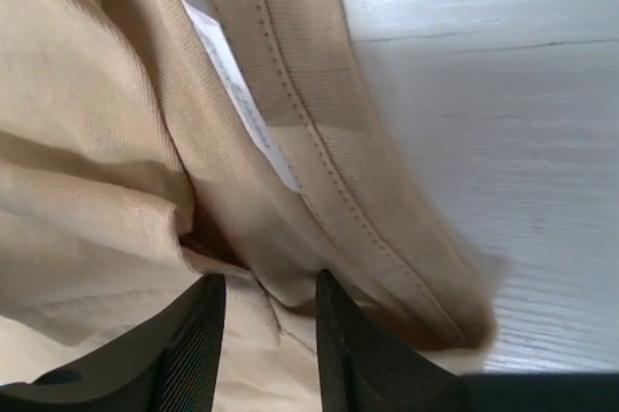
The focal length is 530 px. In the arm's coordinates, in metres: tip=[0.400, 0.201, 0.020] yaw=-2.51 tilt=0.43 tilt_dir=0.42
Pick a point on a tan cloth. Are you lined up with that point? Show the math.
Tan cloth: pixel (63, 165)
Spot straight below the gripper: (270, 276)
Offset right in the image ≈ -0.060 m
Offset up in the image ≈ 0.025 m
Image right, in the arm's axes = (cos(yaw), sin(yaw)) = (cos(-2.51), sin(-2.51)) = (-0.807, -0.590)
Image up, in the arm's axes = (-sin(yaw), cos(yaw)) = (0.590, -0.807)
Move = offset right × image right + offset up × image up = -0.060 × (-0.807, -0.590) + 0.025 × (0.590, -0.807) = (0.063, 0.015) m
Goal = tip + move = (0.400, 0.201) + (0.063, 0.015) = (0.463, 0.216) m
Length of the move = √(0.063² + 0.015²) = 0.065 m
Lined up (within 0.02 m)? 0.065 ≥ 0.02, so no
